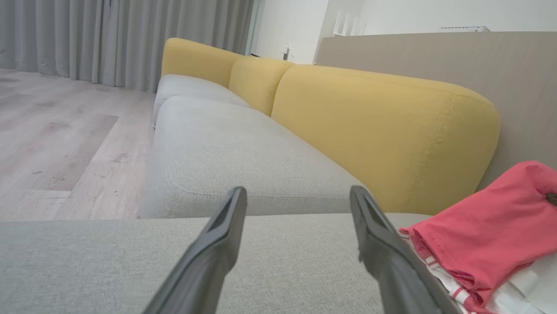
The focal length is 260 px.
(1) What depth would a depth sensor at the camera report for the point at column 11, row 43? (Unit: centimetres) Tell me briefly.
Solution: 268.4 centimetres.
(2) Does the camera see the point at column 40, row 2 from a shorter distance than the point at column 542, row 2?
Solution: No.
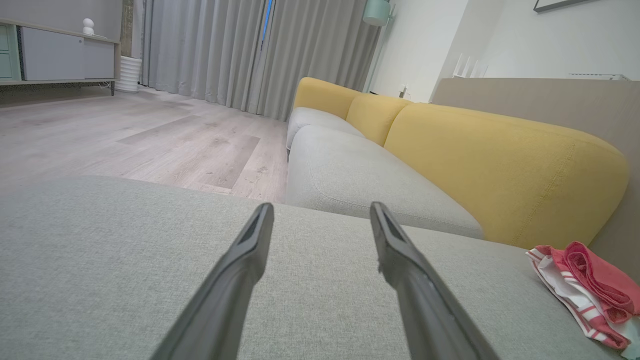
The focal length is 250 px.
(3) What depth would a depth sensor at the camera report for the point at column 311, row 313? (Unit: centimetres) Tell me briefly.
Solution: 22.1 centimetres.
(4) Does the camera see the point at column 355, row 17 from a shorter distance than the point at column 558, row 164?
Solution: No.
